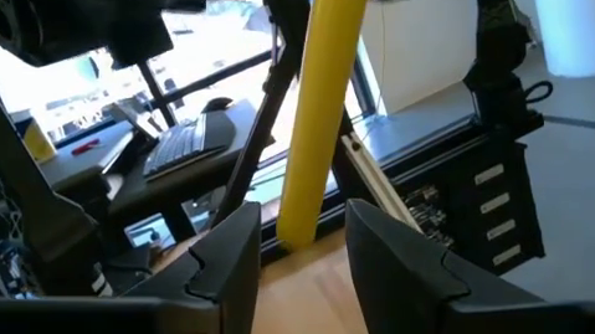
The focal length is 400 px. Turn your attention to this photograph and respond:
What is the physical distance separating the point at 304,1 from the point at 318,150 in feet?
1.306

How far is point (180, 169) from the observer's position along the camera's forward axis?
2.579 feet

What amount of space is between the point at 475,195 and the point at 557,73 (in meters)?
3.044

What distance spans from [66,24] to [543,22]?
343.6 centimetres

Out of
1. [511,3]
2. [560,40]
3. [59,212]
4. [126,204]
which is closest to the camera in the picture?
[59,212]

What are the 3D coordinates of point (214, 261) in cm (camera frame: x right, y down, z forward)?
(-1.5, 1.7, 7.1)

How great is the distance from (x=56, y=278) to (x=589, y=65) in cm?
337.3

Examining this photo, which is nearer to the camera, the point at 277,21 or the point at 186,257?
the point at 186,257

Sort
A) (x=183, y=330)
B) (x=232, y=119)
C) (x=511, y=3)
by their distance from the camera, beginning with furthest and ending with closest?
(x=232, y=119) → (x=511, y=3) → (x=183, y=330)

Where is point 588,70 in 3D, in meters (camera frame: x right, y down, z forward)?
(1.978, -0.665, 2.843)

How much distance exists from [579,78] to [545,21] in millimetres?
459

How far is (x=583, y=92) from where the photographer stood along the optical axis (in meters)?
2.657

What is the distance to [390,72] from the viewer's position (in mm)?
3334

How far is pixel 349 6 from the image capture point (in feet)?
0.258

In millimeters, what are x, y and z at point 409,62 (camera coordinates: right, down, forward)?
(909, -859, 3332)

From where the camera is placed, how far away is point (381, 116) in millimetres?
3484

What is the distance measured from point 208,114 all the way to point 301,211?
1114 mm

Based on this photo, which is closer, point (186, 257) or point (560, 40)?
point (186, 257)

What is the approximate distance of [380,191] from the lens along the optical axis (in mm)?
467

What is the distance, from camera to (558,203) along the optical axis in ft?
5.780

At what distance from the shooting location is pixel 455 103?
3.091m

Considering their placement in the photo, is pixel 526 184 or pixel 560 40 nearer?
pixel 526 184

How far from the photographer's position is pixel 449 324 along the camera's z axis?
0.068 meters
